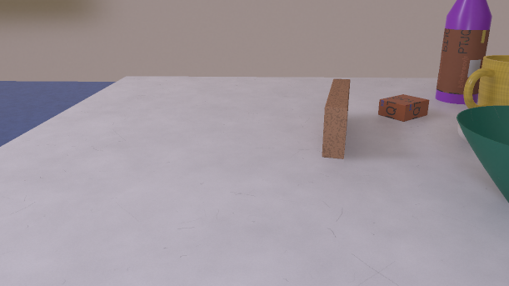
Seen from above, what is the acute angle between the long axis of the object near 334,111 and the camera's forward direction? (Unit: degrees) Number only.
14

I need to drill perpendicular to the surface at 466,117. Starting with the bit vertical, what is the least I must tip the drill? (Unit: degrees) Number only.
61

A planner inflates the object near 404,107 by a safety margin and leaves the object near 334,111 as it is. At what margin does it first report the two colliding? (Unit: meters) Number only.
0.049

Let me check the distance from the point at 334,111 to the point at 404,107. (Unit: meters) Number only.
0.176

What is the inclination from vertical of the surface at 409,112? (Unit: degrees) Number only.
0

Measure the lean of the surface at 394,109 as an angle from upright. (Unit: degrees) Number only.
0

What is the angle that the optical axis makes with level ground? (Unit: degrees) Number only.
20

